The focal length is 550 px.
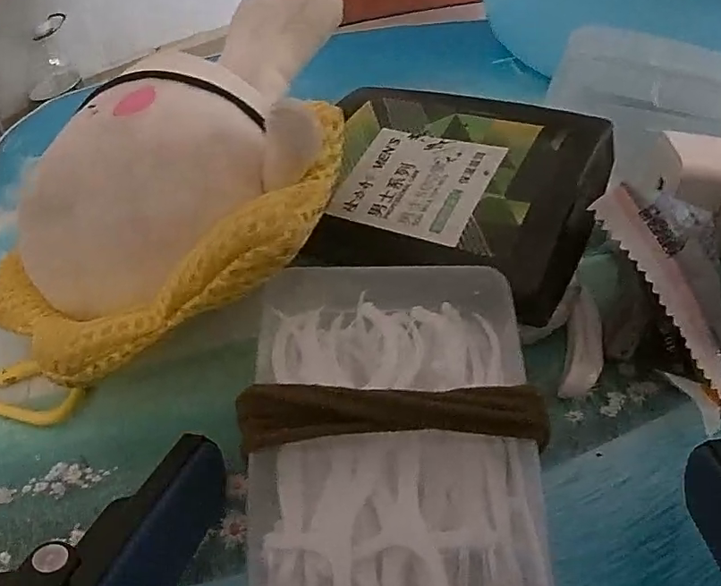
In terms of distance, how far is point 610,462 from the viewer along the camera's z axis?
4.50 inches

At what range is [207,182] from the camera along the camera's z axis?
11.2 centimetres

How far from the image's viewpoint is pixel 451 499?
85 mm

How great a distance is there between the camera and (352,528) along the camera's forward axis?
84 millimetres

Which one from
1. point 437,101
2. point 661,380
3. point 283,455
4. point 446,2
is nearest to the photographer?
point 283,455

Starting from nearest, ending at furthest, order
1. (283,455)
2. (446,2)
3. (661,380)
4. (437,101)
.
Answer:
(283,455)
(661,380)
(437,101)
(446,2)

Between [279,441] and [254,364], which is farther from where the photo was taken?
[254,364]

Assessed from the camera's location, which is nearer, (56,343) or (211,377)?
(56,343)

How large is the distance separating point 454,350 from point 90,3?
154.3 cm

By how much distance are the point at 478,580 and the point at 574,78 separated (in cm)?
14.6

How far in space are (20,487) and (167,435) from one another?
0.045m

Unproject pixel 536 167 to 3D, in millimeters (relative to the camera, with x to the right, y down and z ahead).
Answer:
(42, -31, 127)

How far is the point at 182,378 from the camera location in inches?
5.36

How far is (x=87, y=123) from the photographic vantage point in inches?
4.54

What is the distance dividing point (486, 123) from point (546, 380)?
0.232ft

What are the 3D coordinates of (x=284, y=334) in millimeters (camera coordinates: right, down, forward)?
(-15, 8, 105)

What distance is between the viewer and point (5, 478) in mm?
116

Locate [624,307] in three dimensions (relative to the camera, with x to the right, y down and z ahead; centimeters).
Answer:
(7.0, 0.4, 13.5)

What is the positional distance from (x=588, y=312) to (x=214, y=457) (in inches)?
3.92

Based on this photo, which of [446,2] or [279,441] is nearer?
[279,441]

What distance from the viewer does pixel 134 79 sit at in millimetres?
121

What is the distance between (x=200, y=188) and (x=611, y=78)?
12.6 centimetres

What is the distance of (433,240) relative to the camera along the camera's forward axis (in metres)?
0.128
